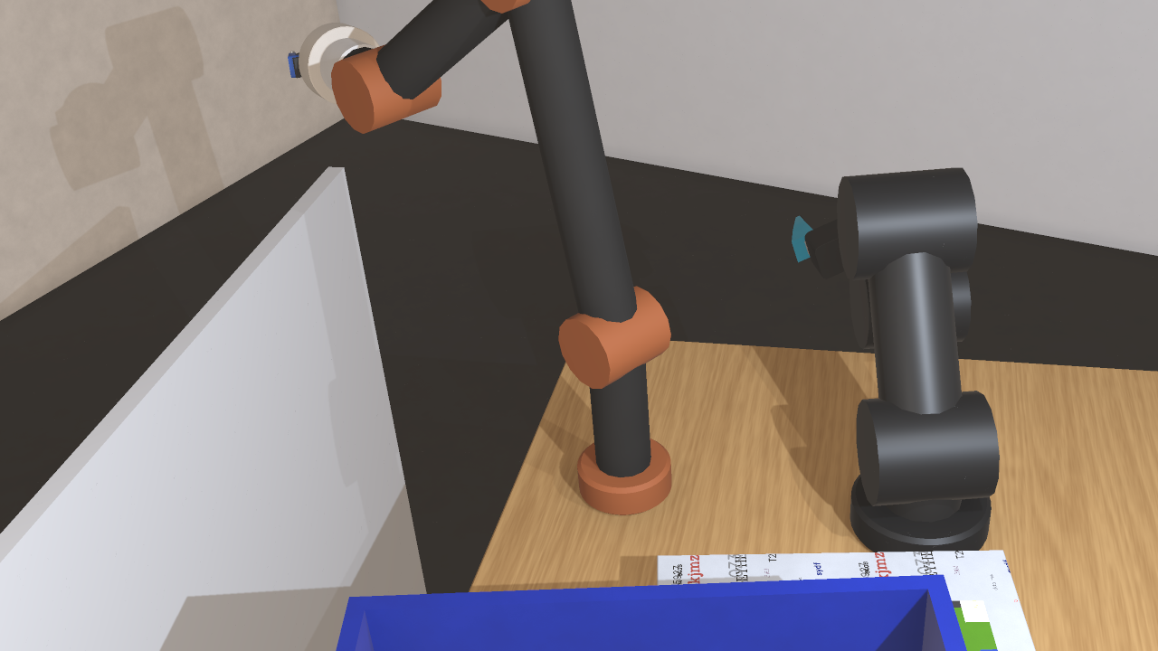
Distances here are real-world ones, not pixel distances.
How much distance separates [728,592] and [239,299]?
644 mm

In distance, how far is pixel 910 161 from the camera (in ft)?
10.77

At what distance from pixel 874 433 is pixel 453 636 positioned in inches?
17.49

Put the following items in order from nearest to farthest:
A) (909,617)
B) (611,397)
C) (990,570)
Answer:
(909,617), (990,570), (611,397)

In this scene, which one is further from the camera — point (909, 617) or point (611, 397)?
point (611, 397)

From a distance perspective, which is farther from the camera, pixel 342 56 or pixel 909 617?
pixel 342 56

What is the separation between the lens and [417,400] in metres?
2.79

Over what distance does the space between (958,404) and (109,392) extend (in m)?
2.29

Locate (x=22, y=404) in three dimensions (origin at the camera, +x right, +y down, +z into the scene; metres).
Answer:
(-1.277, 0.181, 2.901)

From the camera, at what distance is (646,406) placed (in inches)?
47.81

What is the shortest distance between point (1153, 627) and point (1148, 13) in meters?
2.12

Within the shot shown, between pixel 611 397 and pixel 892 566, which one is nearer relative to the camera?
pixel 892 566

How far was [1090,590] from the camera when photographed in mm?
1113

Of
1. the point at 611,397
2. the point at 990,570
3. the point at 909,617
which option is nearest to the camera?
the point at 909,617

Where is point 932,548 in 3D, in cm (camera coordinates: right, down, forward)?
(31.7, 20.0, 113.4)

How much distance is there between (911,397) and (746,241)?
2182 mm

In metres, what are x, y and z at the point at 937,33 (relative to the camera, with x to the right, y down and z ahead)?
(0.872, -0.709, 3.076)

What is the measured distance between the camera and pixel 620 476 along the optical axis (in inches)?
48.77

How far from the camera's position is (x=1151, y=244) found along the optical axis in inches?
120.60

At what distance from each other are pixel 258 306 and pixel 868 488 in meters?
0.64

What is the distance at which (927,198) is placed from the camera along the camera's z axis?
1.12 m

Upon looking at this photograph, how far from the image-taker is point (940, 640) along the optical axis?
2.620 feet

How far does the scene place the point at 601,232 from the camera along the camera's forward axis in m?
1.12
